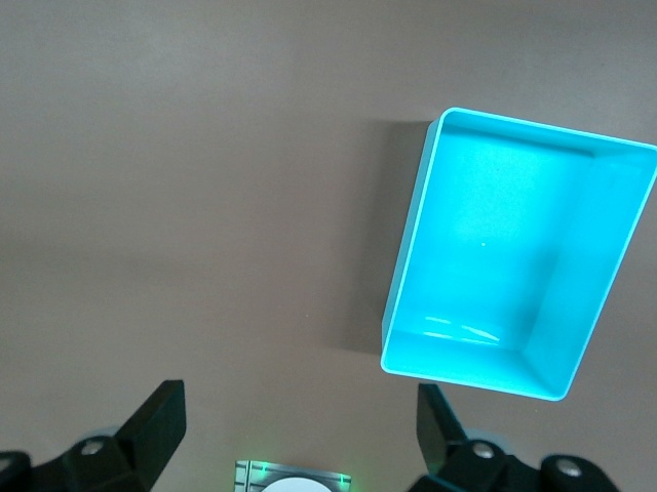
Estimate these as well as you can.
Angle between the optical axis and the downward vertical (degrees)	16
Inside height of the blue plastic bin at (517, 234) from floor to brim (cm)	11.2
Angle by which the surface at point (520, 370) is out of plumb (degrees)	3
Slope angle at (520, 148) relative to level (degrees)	1
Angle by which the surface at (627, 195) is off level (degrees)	88
